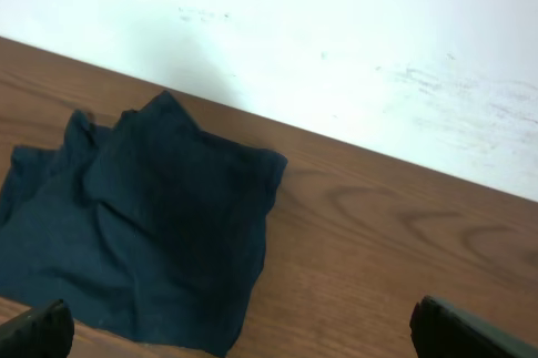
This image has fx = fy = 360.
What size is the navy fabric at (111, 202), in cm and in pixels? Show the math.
Actual span ≈ 31.6 cm
Edges: (10, 170), (265, 253)
Apparent span = √((265 - 10)² + (253 - 170)²) = 268 px
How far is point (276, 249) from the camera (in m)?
0.450
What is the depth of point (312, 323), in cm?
41.7
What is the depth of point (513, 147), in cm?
48.8
